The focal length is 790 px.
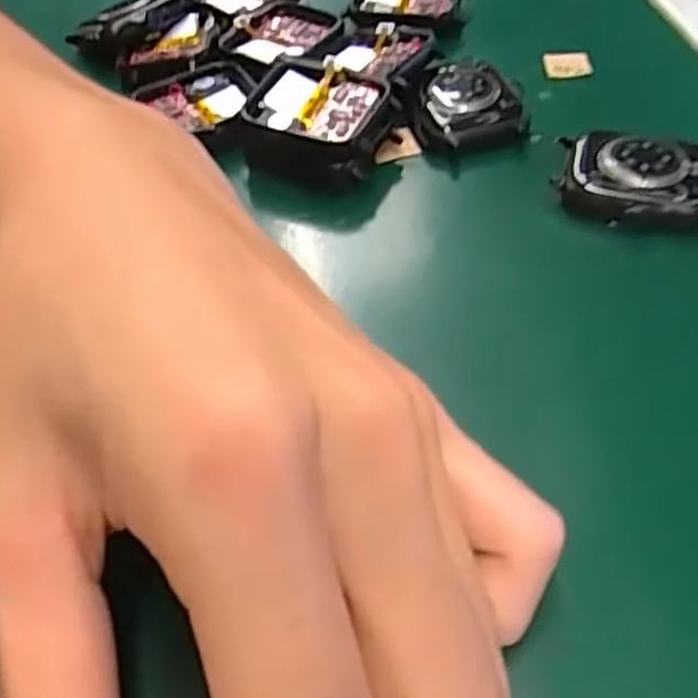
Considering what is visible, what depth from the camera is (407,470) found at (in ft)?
0.393

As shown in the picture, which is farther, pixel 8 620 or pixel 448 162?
pixel 448 162

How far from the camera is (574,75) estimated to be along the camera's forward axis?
287 mm

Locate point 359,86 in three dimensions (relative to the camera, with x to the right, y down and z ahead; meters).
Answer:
(0.003, -0.086, 0.254)

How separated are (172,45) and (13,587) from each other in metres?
0.234

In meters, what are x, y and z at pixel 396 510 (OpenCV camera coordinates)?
(0.007, 0.023, 0.119)

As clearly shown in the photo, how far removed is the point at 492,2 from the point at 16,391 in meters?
0.266

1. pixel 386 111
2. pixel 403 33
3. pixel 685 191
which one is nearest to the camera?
pixel 685 191

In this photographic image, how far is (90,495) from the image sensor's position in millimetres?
134

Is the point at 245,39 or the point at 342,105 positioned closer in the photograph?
the point at 342,105

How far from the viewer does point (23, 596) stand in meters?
0.128

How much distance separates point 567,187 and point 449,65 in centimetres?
7.0

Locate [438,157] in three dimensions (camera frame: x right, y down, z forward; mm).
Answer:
(29, -63, 260)

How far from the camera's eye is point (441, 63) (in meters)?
0.275

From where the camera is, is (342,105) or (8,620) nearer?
(8,620)

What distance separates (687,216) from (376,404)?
15.0 cm

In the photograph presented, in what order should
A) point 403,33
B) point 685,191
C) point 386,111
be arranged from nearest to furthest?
point 685,191
point 386,111
point 403,33

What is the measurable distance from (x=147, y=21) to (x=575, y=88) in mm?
166

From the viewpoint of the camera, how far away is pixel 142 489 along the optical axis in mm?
109

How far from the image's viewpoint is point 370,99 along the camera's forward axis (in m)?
0.252

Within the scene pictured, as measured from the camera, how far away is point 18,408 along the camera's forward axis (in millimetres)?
130

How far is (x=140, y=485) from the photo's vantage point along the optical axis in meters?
0.109

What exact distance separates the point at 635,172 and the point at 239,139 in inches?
4.77
